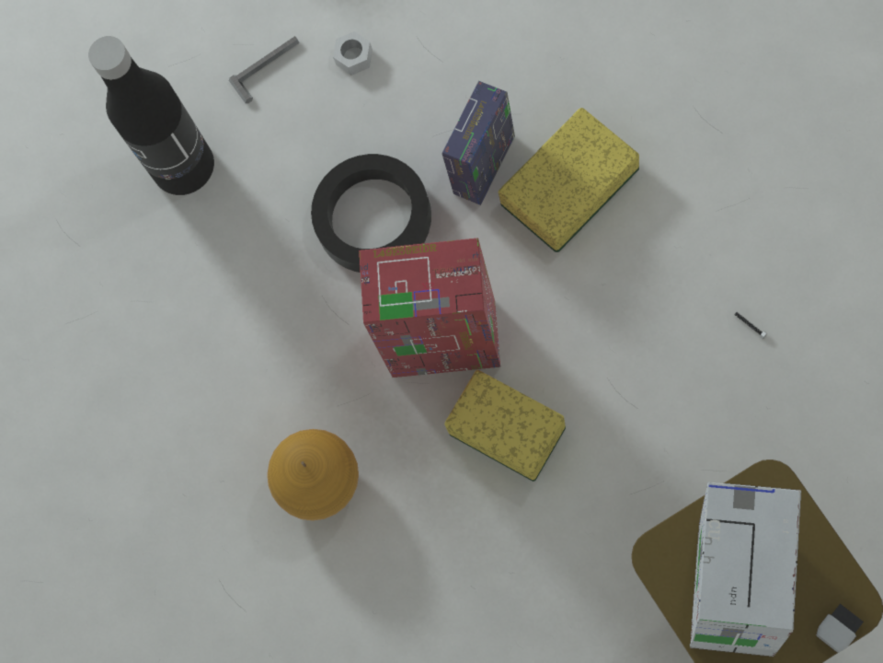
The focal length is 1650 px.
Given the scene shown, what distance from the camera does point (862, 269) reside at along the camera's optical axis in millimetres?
1427

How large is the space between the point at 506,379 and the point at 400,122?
26.6 cm

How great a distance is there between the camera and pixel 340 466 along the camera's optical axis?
1365 mm

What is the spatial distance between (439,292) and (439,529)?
228 mm

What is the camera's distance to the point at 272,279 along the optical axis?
148.6 cm

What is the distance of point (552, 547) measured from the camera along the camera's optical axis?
138.7 cm

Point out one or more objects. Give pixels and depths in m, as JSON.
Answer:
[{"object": "nut", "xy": [350, 43], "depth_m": 1.537}, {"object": "sponge", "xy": [505, 424], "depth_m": 1.383}]

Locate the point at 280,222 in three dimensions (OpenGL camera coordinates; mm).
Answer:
(-147, 99, -1502)

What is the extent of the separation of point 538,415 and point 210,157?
0.40 meters

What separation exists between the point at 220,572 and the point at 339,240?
30.8 centimetres

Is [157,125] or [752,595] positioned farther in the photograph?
[157,125]

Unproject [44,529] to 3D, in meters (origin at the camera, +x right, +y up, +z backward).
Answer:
(-0.348, -0.173, -1.442)

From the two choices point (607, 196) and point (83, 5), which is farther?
point (83, 5)

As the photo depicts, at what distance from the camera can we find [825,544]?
1.24 meters

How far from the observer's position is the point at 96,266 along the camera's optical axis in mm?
1510

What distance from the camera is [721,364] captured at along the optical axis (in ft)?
4.65

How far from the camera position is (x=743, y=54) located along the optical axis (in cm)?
149.8

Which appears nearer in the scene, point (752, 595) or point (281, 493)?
point (752, 595)
